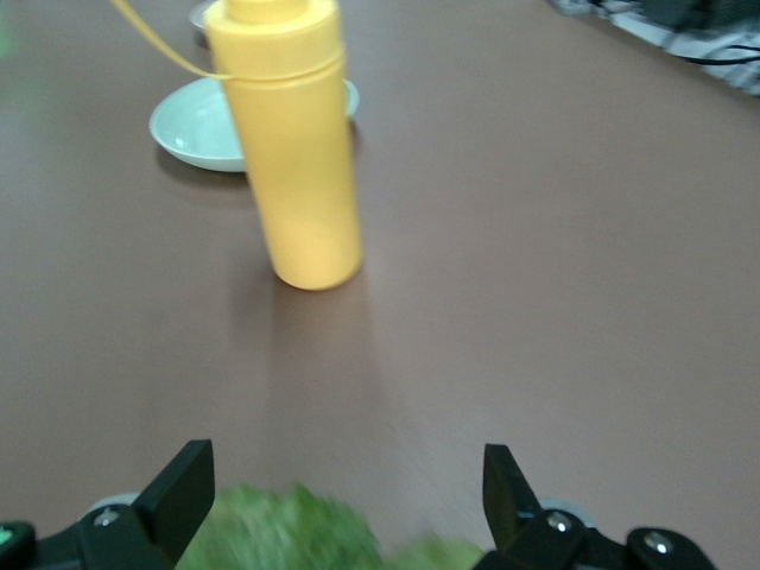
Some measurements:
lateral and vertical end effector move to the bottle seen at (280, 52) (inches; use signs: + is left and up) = [1.3, 6.1]
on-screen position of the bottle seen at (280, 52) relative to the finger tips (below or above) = above
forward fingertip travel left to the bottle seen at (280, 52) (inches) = 2.1
